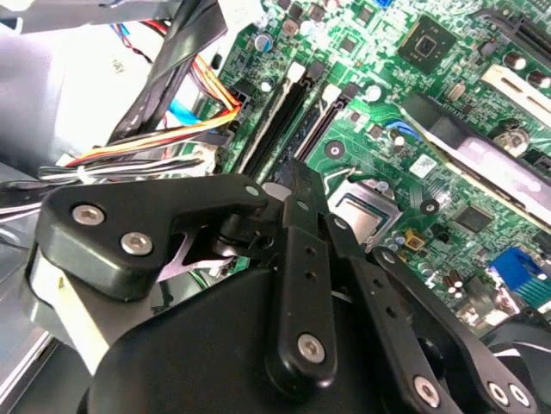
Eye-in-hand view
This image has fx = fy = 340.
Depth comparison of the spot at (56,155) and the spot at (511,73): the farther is the spot at (56,155).
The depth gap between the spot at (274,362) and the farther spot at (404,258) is 7.1 inches.
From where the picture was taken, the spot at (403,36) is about 6.8 inches away.
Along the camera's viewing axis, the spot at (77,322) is 2.7 inches out.
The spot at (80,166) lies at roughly 6.5 inches from the camera.
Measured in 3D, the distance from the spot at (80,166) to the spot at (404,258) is 8.3 inches.
